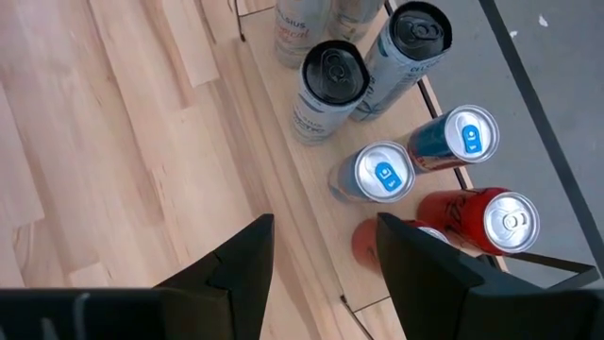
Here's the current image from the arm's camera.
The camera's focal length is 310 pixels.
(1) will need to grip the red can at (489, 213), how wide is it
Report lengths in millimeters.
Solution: 56 mm
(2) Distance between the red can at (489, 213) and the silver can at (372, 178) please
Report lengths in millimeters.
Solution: 117 mm
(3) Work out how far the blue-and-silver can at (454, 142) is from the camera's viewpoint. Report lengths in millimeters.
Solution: 270 mm
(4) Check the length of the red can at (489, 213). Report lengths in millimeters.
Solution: 110 mm
